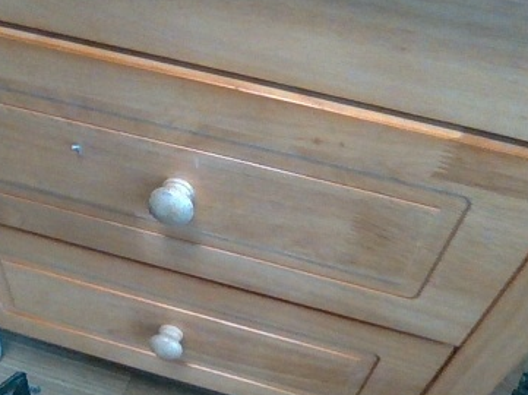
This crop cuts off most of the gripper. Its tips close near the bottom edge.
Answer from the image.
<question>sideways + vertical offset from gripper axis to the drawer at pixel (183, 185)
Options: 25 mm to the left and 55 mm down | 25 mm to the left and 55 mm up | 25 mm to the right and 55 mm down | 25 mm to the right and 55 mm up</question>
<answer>25 mm to the left and 55 mm down</answer>
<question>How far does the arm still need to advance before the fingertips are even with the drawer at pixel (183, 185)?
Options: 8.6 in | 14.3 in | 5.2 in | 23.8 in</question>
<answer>8.6 in</answer>
